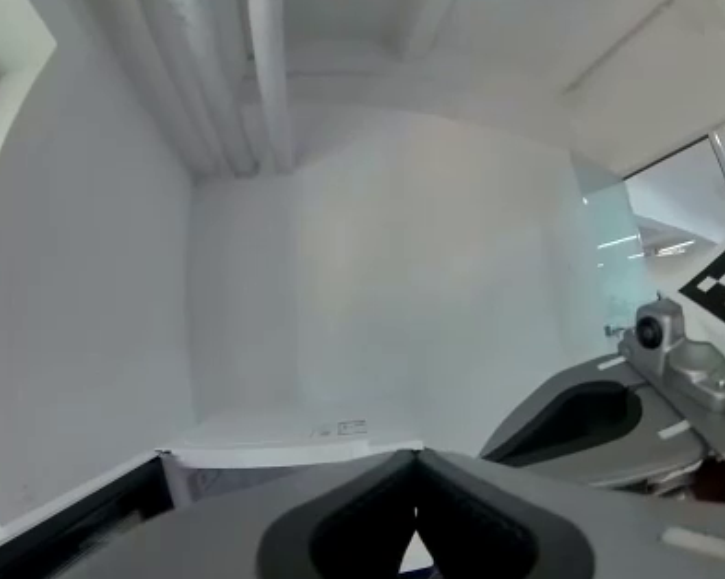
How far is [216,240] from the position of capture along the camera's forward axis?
130.2 centimetres

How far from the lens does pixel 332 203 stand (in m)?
1.370

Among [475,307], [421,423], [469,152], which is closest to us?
[421,423]

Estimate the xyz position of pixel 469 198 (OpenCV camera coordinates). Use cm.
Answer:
(58.0, -52.0, 144.1)

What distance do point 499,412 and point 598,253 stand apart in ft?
4.215

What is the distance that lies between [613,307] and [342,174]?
1.901m

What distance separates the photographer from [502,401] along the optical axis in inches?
49.00

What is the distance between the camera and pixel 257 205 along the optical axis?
134.5 centimetres

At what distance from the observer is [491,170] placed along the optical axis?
1494 mm

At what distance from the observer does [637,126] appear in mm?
1372

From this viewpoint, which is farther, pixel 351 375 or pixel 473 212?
pixel 473 212

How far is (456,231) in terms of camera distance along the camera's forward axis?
1.395 meters

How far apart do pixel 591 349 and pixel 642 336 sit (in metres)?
1.797

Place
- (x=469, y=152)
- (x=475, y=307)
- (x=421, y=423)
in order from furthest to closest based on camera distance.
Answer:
(x=469, y=152)
(x=475, y=307)
(x=421, y=423)

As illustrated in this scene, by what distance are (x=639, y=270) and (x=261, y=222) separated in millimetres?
2545

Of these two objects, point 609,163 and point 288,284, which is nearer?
point 288,284

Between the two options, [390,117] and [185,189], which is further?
[390,117]

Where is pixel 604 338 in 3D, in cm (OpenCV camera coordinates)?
(153.8, 29.6, 135.9)

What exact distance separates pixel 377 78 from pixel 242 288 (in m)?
1.635

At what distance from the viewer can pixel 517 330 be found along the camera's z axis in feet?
4.346

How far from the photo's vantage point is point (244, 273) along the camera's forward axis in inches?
50.44

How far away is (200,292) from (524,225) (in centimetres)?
175.4

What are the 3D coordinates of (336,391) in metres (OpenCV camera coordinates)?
(-0.124, 0.456, 1.206)
